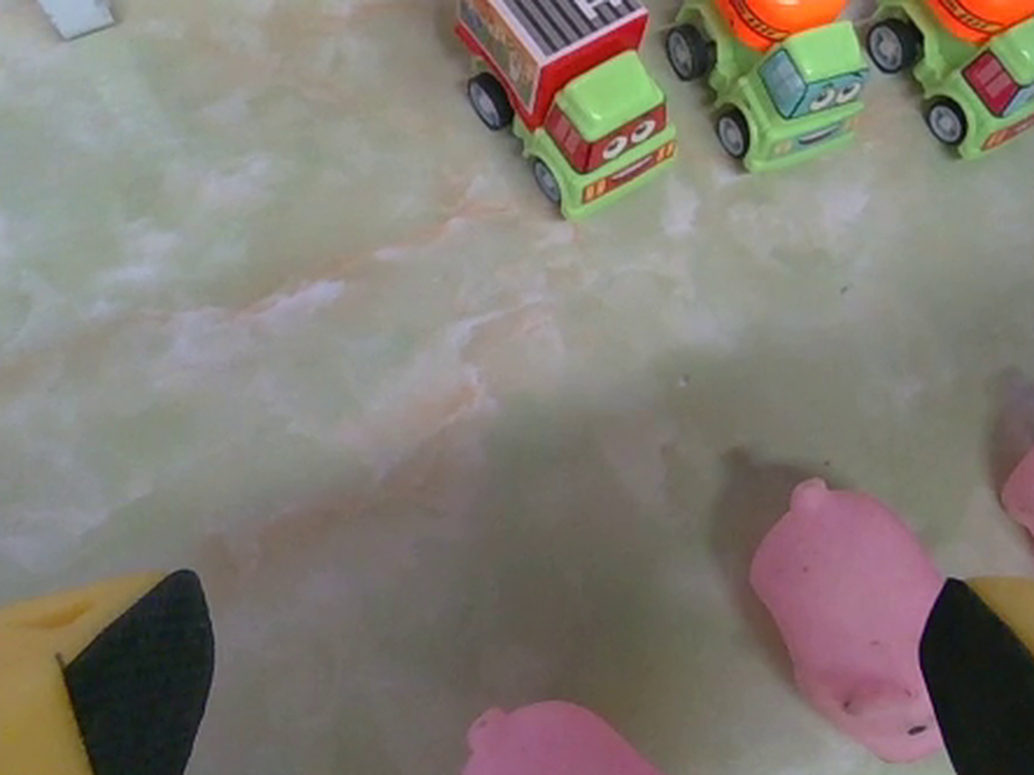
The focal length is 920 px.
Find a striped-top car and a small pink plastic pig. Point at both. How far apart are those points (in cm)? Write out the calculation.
Striped-top car: at (553, 22), depth ≈ 17.4 cm
Small pink plastic pig: at (848, 582), depth ≈ 15.5 cm
Difference across the image ≈ 11.2 cm
Depth difference = 17.4 - 15.5 = 1.9 cm
Distance = √(difference across the image² + depth difference²) = √(11.2² + 1.9²) = 11.4 cm
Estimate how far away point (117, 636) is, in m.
0.077
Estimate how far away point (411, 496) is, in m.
0.175
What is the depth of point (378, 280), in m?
0.190
